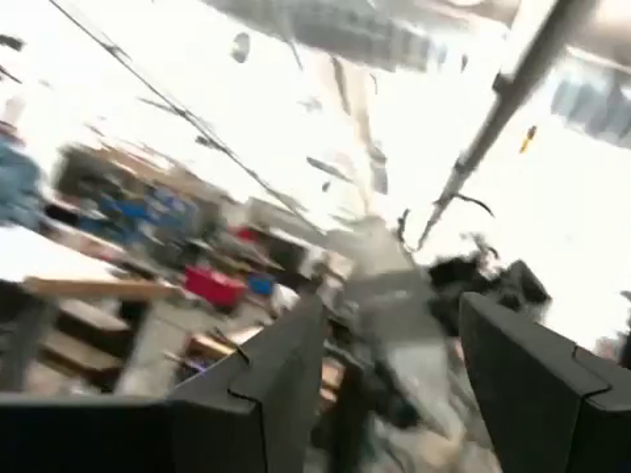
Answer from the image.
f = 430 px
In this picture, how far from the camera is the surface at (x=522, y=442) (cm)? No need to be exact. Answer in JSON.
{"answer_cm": 7}
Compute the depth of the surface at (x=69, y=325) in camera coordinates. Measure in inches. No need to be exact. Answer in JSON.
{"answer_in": 71}
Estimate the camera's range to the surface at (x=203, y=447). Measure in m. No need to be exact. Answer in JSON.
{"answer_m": 0.04}
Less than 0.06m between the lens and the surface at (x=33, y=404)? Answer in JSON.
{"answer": true}
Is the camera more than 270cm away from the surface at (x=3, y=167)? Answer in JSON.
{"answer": false}
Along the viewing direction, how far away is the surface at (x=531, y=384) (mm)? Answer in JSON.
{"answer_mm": 67}
